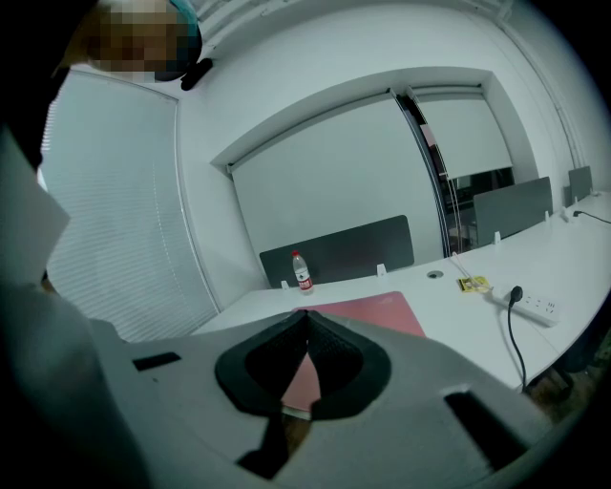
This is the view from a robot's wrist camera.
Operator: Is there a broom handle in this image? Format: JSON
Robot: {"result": false}
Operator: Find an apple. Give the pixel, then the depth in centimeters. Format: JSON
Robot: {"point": null, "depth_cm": null}
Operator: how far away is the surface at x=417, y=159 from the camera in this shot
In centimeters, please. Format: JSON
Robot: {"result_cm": 63.0}
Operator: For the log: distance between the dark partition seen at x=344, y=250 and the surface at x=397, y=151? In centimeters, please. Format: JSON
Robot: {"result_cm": 64.9}
